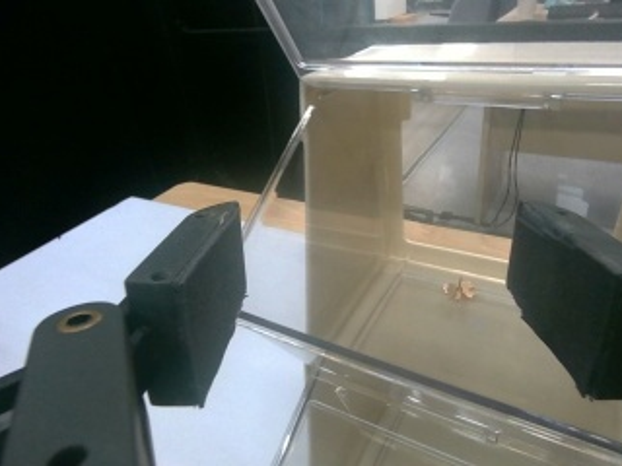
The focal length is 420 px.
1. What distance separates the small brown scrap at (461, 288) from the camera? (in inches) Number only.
9.2
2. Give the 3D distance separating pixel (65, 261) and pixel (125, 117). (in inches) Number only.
32.6
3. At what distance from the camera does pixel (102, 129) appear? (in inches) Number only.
48.0
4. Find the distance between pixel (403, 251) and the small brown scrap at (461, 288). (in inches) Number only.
1.6
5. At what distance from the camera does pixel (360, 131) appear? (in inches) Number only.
7.9
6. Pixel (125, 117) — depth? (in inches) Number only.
49.9
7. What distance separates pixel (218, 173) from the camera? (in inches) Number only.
58.9
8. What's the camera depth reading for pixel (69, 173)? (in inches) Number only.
46.0
